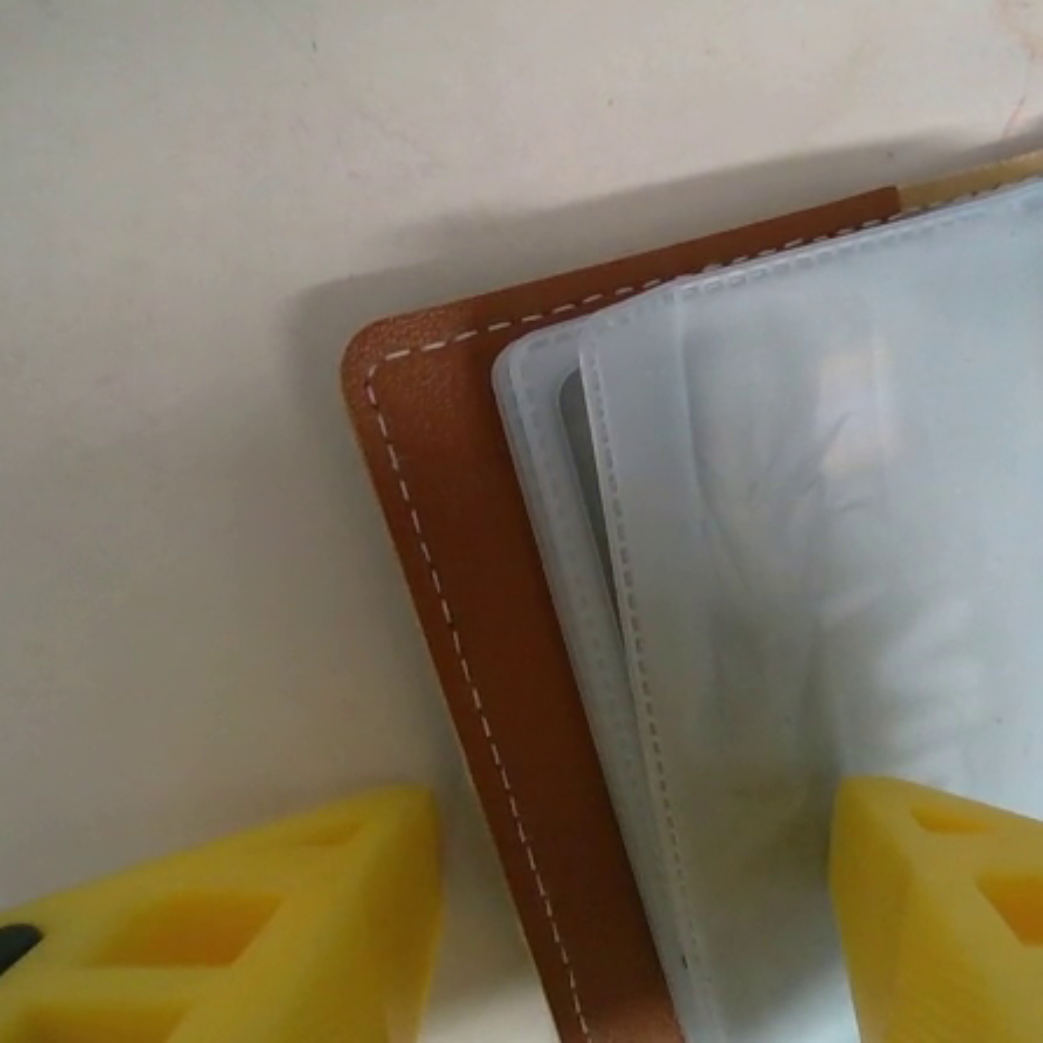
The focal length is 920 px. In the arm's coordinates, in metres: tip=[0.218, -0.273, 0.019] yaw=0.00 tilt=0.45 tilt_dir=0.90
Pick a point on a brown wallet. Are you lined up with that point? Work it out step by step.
Brown wallet: at (417, 370)
Where the gripper would land: (633, 822)
Offset right in the image ≈ -0.020 m
Offset up in the image ≈ 0.046 m
Image right, in the arm's axes = (cos(yaw), sin(yaw)) = (cos(0.00), sin(0.00)) = (1.000, 0.000)
Image up, in the arm's axes = (-sin(yaw), cos(yaw)) = (0.000, 1.000)
Move = offset right * image right + offset up * image up = -0.020 * (1.000, 0.000) + 0.046 * (0.000, 1.000) = (-0.020, 0.046) m
New position = tip + move = (0.218, -0.273) + (-0.020, 0.046) = (0.198, -0.227) m
Length of the move = sqrt((-0.020)^2 + 0.046^2) = 0.050 m
Lined up (within 0.02 m)? 0.050 >= 0.02, so no
